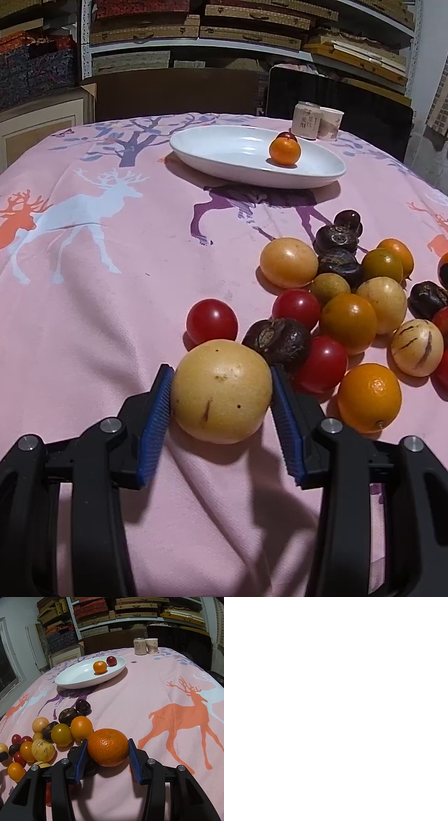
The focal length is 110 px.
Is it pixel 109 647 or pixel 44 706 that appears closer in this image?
pixel 44 706

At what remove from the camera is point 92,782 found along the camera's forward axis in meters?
0.108

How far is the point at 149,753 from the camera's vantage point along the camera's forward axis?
0.124 metres

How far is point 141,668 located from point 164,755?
0.973 ft

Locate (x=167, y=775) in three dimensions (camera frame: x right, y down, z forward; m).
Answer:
(0.042, 0.048, 0.059)

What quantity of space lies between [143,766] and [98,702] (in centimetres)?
17.9

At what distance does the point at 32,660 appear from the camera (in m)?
1.128

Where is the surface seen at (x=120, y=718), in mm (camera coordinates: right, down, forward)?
(15, 17, 183)

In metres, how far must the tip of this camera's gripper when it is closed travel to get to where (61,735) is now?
0.076

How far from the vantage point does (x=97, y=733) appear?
106 mm

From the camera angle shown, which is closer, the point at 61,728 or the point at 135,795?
the point at 135,795

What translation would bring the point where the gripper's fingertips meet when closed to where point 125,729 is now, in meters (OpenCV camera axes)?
(0.023, -0.011, 0.036)

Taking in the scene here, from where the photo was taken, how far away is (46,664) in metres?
1.404

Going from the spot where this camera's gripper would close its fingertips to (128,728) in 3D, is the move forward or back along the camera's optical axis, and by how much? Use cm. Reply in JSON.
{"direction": "forward", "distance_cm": 3.6}

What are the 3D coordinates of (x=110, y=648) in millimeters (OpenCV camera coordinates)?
(-19, -815, 1250)

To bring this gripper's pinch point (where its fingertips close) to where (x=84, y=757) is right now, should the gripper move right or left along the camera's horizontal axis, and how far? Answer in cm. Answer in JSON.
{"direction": "left", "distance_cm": 2.2}

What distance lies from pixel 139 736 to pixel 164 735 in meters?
0.039

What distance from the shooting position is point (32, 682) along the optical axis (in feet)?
3.939

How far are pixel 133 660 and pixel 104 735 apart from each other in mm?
418

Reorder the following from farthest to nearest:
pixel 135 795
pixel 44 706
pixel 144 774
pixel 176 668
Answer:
pixel 176 668, pixel 44 706, pixel 135 795, pixel 144 774

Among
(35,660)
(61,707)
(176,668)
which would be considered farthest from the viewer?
(35,660)

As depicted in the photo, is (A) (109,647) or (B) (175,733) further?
(A) (109,647)

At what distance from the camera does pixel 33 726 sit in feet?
0.587

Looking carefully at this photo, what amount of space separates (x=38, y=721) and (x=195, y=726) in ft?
0.981

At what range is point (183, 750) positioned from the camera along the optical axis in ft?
0.381

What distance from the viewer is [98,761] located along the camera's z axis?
9.5 cm

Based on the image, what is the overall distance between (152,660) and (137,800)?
0.457m
